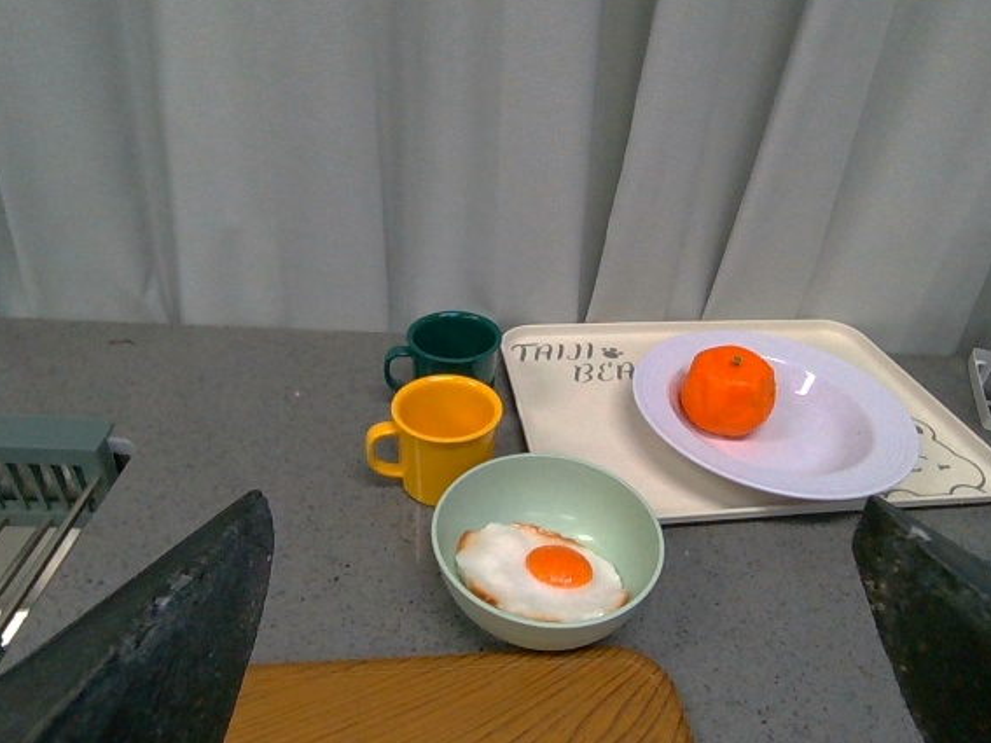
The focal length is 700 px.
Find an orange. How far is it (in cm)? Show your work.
Location: (726, 392)
Edges: (686, 371), (769, 412)
Apparent span = sqrt((769 - 686)^2 + (412 - 371)^2) = 93 px
Physical span: about 7.1 cm
Depth = focal length * physical span / apparent span = 700 * 7.1 / 93 = 53.4 cm
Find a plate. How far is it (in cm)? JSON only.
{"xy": [845, 451], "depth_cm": 56.6}
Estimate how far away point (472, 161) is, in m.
0.61
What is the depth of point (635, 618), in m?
0.42
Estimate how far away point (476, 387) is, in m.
0.50
